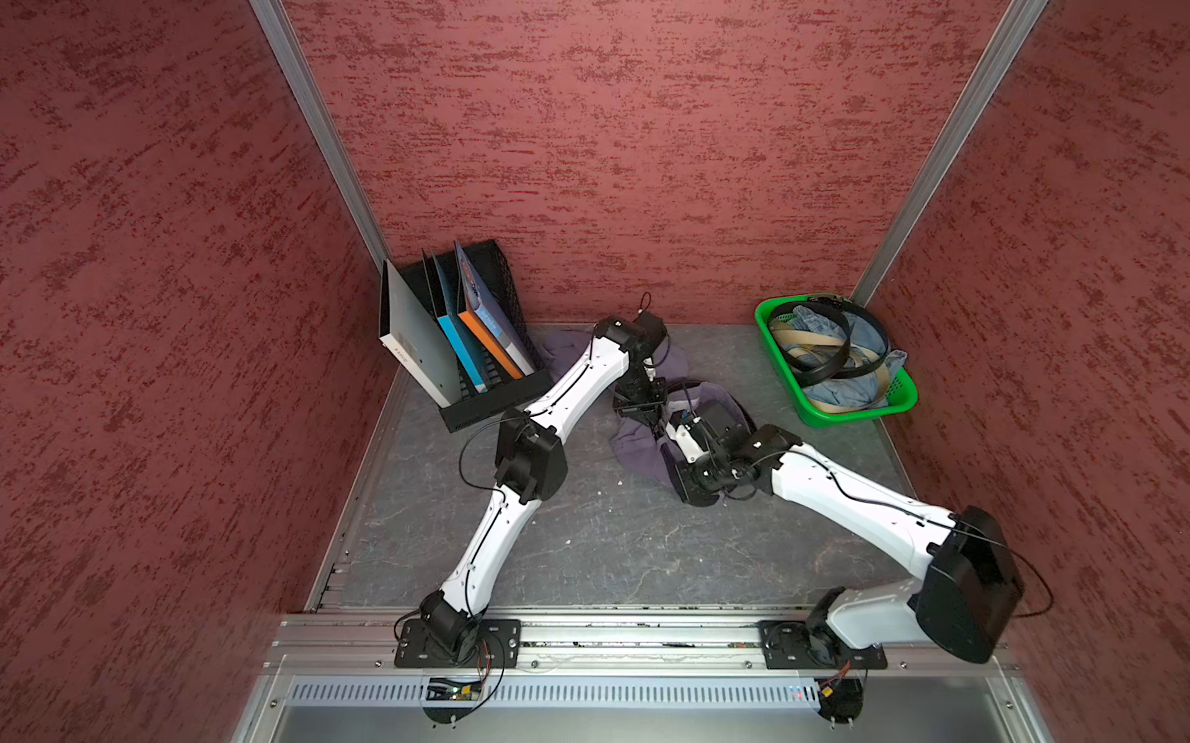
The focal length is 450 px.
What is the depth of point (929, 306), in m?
0.949
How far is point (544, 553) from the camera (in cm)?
85.2
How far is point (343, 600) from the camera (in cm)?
80.0
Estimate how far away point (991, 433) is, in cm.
79.8
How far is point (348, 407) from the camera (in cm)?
95.8
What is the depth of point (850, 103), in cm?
82.5
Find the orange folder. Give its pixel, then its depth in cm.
(481, 337), 89.4 cm
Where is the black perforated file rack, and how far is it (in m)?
(484, 345), 0.914 m
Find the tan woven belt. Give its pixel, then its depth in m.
(784, 330), 1.143 m
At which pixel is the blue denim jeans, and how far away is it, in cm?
(855, 345), 103.3 cm
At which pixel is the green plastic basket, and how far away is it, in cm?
(834, 363), 97.7 cm
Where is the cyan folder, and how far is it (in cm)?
(446, 310), 82.2 cm
